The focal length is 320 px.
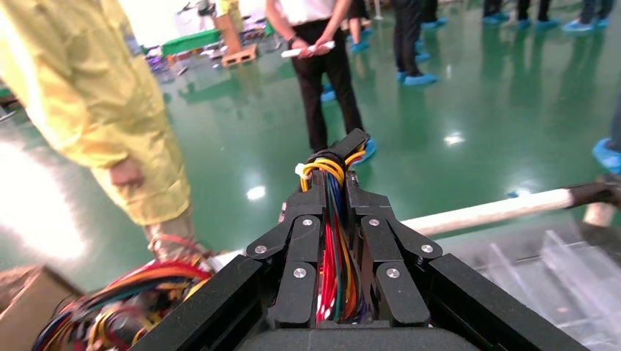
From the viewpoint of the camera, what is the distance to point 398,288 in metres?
0.08

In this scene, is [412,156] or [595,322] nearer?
[595,322]

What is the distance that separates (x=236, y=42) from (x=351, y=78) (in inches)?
182.98

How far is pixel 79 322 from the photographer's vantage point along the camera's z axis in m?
0.32

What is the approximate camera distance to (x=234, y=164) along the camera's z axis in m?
2.73

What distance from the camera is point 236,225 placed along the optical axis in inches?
80.81

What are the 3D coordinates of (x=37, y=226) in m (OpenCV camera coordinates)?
(-2.221, 0.383, 2.552)

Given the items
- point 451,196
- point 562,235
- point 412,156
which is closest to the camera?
point 562,235

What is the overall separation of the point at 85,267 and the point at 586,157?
319.2cm

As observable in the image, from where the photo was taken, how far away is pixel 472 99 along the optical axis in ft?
9.27

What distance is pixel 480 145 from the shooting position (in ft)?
7.28

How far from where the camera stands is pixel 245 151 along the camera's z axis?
2.87 metres

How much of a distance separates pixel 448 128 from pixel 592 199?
87.33 inches

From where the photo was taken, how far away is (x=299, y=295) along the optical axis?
0.08m

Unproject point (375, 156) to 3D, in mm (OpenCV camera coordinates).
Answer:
(466, -171, 2391)

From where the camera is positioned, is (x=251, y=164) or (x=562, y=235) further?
(x=251, y=164)

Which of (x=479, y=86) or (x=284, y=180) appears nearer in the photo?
(x=284, y=180)

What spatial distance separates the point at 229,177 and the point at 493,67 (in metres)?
2.90

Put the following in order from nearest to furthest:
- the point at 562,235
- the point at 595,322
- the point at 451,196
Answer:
the point at 595,322, the point at 562,235, the point at 451,196

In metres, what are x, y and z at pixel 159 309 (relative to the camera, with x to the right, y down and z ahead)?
(-0.145, 0.124, 0.300)

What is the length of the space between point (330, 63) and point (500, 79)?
6.737 feet

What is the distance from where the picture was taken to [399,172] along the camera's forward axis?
7.116ft

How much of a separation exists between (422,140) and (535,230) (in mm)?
2062
